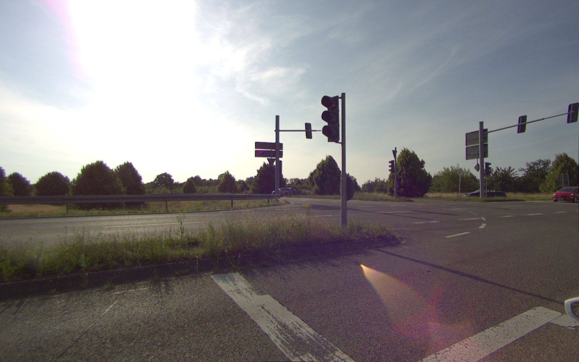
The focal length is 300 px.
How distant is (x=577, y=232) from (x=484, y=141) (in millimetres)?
22279

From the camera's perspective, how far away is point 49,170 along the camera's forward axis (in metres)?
71.4

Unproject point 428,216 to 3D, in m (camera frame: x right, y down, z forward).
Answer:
(5.99, 1.39, 13.01)

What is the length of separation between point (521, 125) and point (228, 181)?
61.5 meters

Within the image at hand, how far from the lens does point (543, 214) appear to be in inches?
564

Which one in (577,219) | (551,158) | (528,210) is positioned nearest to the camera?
(577,219)

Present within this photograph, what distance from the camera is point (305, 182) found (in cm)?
7419

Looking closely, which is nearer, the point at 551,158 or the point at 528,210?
the point at 528,210

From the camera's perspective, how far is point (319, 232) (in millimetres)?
6983

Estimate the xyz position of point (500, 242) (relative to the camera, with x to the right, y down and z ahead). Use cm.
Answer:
(528, 144, 750)

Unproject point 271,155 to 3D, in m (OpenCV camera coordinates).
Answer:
(-1.81, -2.36, 26.12)

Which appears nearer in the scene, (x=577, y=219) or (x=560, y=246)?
(x=560, y=246)

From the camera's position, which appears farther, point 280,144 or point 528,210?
point 280,144

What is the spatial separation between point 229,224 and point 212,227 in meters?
0.72

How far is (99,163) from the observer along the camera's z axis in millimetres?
37798

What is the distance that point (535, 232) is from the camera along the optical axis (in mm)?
9200

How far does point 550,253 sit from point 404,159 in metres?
42.2

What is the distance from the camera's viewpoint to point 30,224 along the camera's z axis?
9185 millimetres

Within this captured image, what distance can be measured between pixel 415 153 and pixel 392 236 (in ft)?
142

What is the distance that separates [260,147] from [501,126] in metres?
21.8

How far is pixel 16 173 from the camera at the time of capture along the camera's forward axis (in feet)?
252

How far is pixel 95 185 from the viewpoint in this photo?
37.3 m

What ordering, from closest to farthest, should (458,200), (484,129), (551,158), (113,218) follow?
(113,218) < (458,200) < (484,129) < (551,158)
